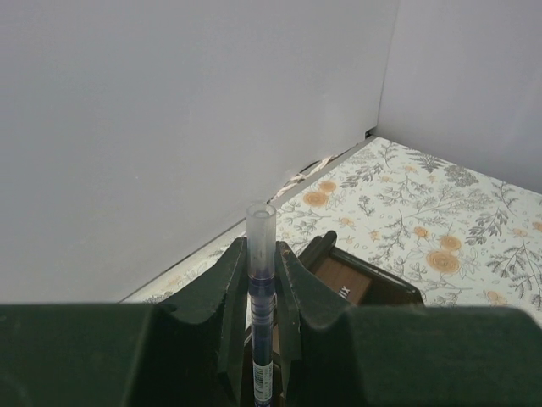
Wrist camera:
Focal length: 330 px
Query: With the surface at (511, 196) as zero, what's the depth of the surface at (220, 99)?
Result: Approx. -11.0 cm
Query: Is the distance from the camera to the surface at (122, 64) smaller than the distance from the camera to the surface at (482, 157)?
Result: Yes
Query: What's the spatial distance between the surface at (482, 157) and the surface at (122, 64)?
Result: Approx. 61.4 cm
